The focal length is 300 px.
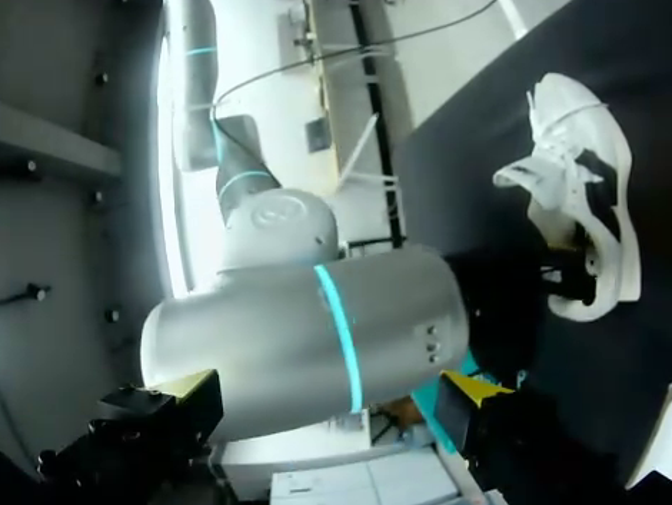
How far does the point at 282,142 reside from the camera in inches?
122.80

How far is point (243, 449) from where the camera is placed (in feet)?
10.038

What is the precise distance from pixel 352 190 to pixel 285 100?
1.301 m

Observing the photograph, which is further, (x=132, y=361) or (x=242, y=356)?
(x=132, y=361)

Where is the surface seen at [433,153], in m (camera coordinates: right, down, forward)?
(0.250, -0.253, 0.715)

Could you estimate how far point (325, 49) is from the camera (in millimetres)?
2635

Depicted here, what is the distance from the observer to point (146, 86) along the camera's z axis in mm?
2630

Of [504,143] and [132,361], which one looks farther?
[132,361]

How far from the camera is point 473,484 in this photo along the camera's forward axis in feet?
6.024

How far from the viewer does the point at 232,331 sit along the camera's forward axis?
14.0cm

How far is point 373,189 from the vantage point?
128.01 inches

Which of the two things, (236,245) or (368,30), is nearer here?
(236,245)

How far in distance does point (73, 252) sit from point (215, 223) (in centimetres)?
160.5

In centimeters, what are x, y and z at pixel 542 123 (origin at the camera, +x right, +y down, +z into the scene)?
(23.4, -14.8, 26.1)

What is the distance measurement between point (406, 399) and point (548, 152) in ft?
11.286

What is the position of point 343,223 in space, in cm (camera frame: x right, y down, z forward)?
(8.5, -30.7, 323.8)

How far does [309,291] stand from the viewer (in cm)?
15.6

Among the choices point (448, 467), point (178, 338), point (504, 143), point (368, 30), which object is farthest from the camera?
point (368, 30)

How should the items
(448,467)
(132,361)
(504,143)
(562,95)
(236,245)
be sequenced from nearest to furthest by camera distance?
(236,245)
(562,95)
(504,143)
(448,467)
(132,361)

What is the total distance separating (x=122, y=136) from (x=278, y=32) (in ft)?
7.372

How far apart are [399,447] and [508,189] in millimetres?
3380

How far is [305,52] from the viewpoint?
3019 millimetres

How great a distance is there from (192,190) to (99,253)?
1.277m
